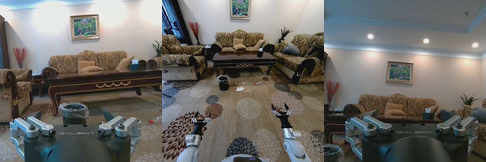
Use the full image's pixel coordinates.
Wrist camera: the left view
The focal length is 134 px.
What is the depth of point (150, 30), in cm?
376.7
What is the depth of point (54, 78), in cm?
169.7
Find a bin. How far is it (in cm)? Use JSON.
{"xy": [73, 112], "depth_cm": 114.4}
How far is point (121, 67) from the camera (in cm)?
318.5
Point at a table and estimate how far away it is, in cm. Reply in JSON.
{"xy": [112, 83], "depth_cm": 172.5}
